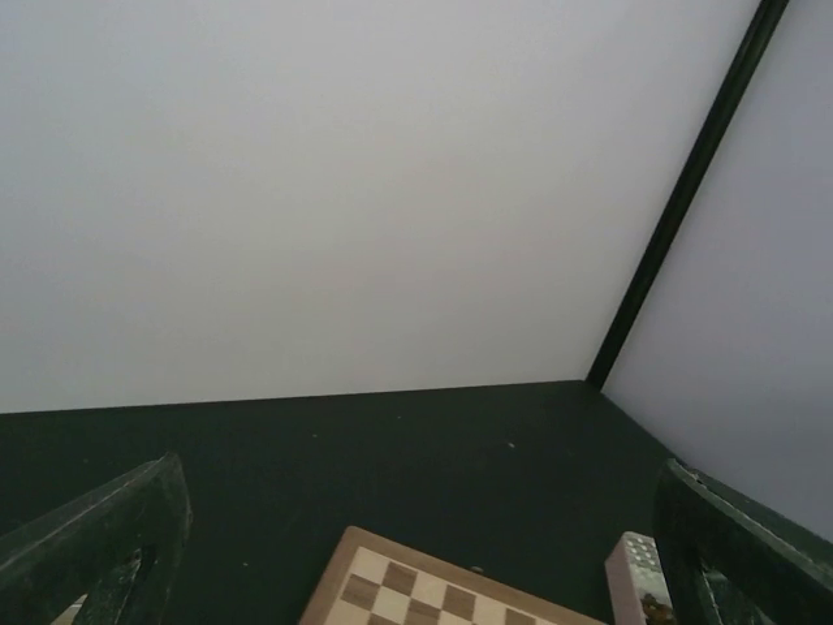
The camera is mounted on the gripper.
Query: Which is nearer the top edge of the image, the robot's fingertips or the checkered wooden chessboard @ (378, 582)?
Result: the robot's fingertips
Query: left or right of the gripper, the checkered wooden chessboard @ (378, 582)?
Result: left
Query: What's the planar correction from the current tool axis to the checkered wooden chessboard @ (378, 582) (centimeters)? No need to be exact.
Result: 4 centimeters left, 37 centimeters down
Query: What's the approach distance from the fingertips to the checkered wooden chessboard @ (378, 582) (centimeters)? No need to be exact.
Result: about 25 centimeters
